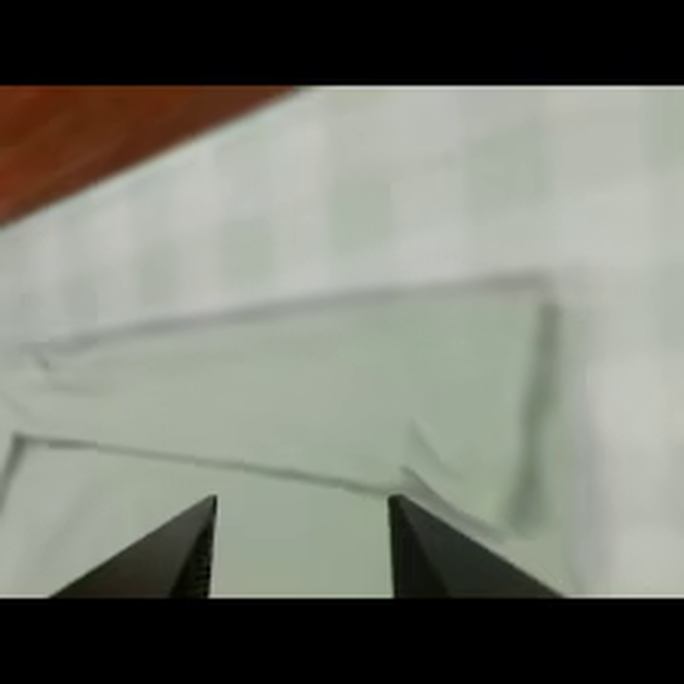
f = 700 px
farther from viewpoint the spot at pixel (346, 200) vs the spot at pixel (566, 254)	The spot at pixel (346, 200).
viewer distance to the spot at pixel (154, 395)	47.9 cm.
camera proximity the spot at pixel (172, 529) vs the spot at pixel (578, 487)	The spot at pixel (172, 529).
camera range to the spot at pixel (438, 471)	35.9 cm.
